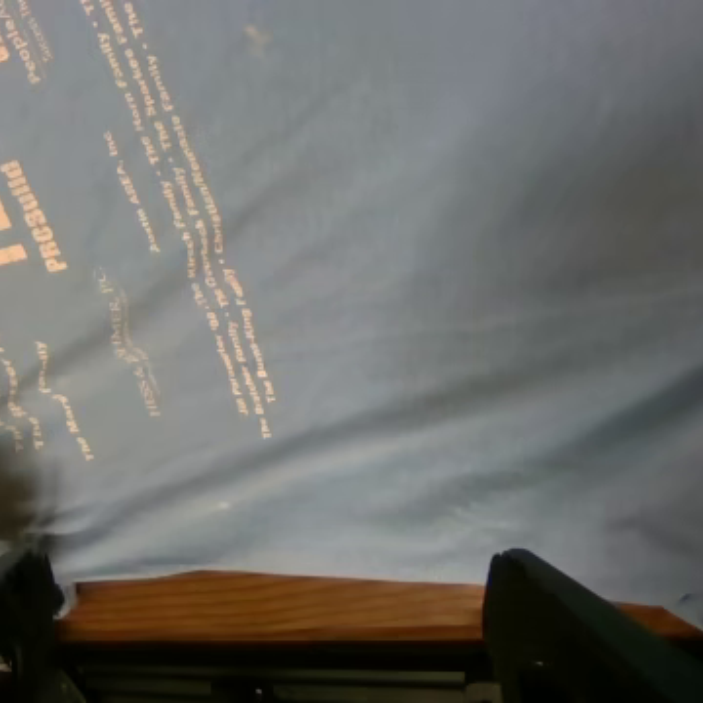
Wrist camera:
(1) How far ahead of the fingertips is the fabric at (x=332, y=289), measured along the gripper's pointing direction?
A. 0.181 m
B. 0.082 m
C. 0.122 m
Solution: A.
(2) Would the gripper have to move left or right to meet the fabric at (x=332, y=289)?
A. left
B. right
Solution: B.
